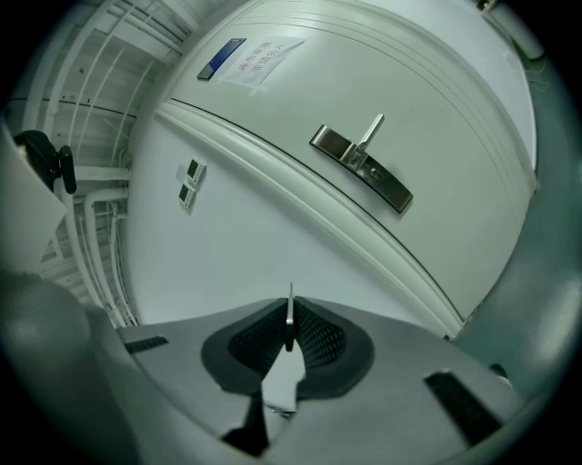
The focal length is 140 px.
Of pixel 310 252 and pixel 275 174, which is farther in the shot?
pixel 310 252

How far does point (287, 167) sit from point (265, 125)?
0.165 meters

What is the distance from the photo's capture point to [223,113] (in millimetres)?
387

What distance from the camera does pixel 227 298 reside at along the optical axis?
0.551 metres

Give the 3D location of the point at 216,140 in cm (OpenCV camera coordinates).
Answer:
(-26.0, -31.3, 39.4)

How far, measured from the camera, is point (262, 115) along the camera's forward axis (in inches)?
14.33

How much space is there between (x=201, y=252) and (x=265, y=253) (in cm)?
31.1

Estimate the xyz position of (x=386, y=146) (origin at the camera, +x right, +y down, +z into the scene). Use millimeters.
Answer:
(272, -238, 309)

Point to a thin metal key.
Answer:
[288,306]

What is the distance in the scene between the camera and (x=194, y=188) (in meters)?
0.476

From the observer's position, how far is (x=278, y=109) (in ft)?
1.149

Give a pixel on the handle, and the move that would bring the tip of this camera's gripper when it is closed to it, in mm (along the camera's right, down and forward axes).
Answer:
(362, 164), offset (199, -230, 221)

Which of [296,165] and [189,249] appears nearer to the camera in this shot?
[296,165]

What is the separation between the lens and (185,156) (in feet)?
1.507

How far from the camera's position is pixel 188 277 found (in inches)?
23.40

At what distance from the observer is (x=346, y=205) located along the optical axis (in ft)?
1.213

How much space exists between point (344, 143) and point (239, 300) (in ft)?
2.259

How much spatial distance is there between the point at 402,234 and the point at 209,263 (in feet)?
2.372
